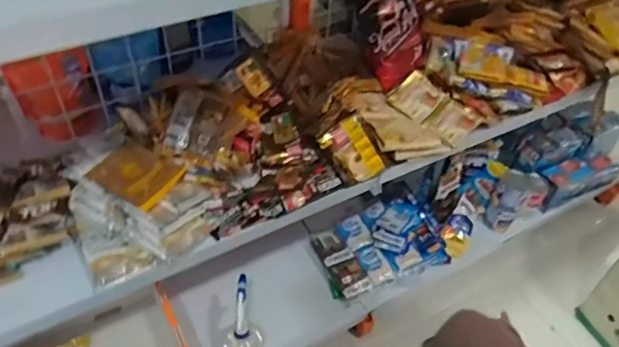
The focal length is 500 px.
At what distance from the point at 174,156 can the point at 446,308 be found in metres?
0.78

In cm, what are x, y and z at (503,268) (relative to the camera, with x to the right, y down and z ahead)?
(48.2, 23.7, 125.5)

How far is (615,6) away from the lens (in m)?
1.23

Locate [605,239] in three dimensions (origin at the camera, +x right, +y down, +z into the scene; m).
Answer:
(0.899, 0.201, 1.530)

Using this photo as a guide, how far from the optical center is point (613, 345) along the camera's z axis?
116.0 centimetres

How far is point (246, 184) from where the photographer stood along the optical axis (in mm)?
859

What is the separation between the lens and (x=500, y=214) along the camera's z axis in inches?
49.46

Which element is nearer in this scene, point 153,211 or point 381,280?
point 153,211

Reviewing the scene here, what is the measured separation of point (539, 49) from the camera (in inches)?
40.50

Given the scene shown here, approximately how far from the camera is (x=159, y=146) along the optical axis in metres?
0.78

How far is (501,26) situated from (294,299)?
807 mm

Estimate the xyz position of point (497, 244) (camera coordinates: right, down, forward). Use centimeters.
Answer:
(46.9, 17.7, 125.9)

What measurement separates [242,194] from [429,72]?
479 mm

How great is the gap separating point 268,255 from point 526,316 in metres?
0.65

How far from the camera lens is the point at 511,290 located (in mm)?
1245

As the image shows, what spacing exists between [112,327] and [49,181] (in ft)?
1.29

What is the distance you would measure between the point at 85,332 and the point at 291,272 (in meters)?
0.49

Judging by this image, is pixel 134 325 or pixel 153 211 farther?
pixel 134 325

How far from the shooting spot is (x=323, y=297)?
1291 mm

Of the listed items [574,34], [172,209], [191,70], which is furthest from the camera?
[191,70]

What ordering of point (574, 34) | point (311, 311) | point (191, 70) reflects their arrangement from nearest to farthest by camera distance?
point (574, 34) < point (191, 70) < point (311, 311)

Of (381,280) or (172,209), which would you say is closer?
(172,209)

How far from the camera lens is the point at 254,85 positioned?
0.88m
